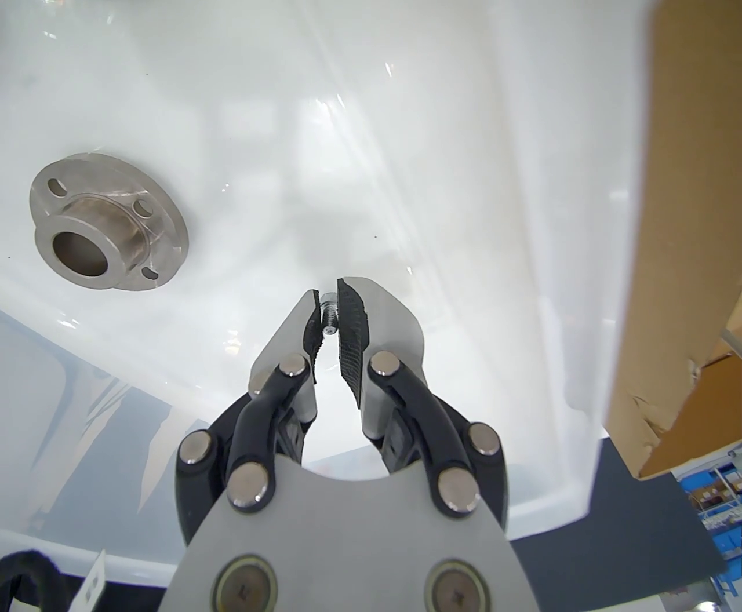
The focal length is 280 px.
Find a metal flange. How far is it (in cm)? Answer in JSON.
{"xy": [107, 229], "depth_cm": 9.1}
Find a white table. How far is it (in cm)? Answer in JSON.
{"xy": [406, 145], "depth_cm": 9.8}
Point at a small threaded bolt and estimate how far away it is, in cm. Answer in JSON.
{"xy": [328, 318], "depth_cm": 12.3}
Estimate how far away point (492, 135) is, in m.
0.097
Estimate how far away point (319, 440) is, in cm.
26.7
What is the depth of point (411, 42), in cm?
7.9
